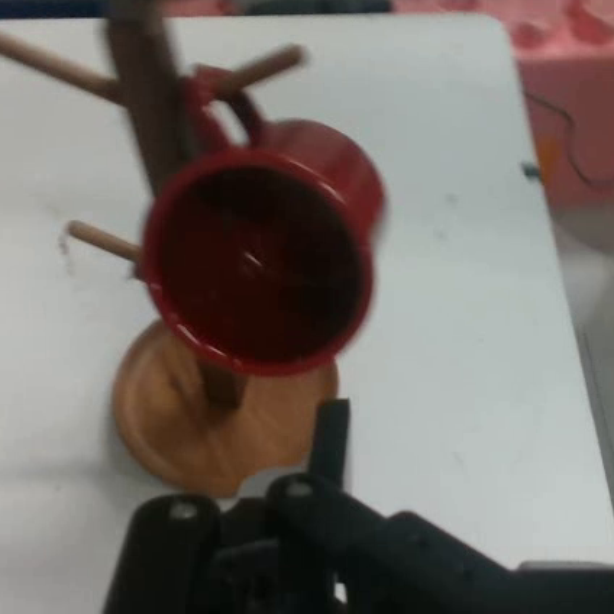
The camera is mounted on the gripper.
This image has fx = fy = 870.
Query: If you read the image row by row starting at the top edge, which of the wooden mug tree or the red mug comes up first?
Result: The red mug
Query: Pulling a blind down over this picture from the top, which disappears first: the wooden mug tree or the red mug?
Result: The red mug
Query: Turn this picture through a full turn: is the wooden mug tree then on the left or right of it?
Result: Left
